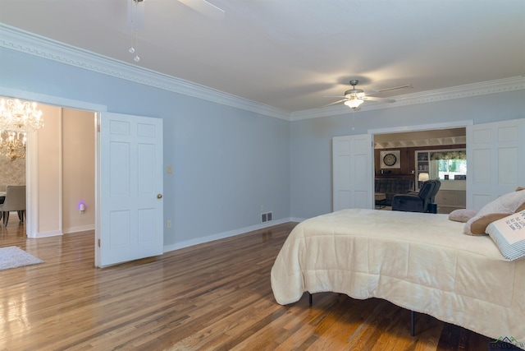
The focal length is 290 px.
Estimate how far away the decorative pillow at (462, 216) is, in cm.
262.5
